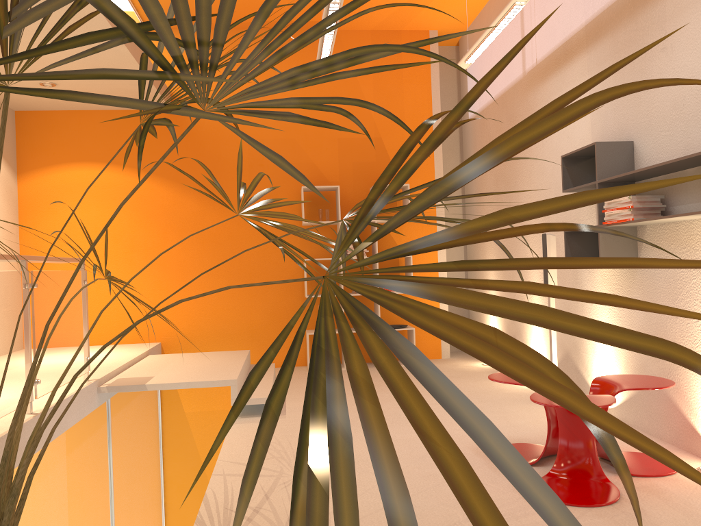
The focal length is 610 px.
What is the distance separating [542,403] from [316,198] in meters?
4.55

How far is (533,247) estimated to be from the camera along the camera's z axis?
17.9 ft

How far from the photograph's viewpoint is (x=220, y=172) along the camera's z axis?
22.5 feet

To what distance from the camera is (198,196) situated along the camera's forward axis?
6823 millimetres

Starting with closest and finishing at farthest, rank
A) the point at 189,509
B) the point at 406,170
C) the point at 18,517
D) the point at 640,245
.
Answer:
the point at 406,170 < the point at 18,517 < the point at 640,245 < the point at 189,509

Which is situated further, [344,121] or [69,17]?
[344,121]

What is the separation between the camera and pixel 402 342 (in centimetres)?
78

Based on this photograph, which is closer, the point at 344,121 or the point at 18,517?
the point at 18,517

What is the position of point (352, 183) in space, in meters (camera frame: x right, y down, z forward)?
(0.03, -0.92, 7.01)

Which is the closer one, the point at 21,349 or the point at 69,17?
the point at 69,17

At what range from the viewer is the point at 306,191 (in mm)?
6875

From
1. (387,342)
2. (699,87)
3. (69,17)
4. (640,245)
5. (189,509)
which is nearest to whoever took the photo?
(387,342)

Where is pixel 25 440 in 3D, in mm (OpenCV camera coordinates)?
(-1734, 948, 3240)

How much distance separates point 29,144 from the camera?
21.8 ft

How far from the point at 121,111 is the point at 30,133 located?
3.27 feet

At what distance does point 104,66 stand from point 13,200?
84.3 inches

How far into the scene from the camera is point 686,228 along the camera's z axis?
336 centimetres

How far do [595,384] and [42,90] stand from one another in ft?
10.2

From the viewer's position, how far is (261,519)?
2722mm

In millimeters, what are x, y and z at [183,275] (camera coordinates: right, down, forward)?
(-1867, 142, 6798)

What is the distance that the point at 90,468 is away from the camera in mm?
4373

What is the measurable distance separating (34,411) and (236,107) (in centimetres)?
293

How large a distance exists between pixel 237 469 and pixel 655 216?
9.12ft
